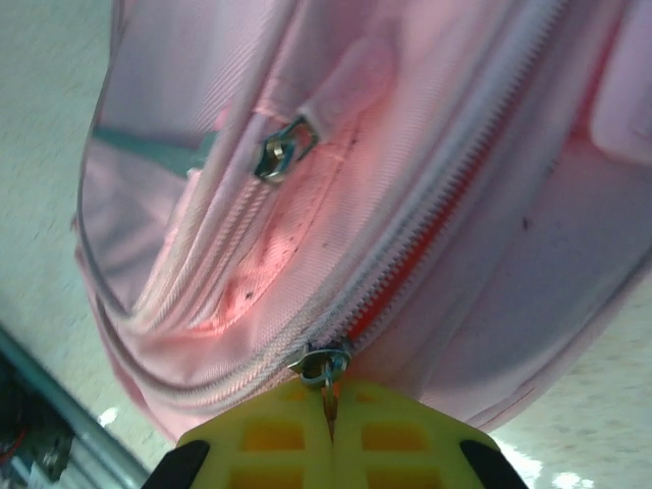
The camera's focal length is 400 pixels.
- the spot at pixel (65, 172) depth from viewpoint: 16 inches
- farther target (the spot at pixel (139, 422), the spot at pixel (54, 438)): The spot at pixel (54, 438)
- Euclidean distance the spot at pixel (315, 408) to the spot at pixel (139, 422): 14 inches
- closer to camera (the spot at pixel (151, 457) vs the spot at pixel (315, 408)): The spot at pixel (315, 408)
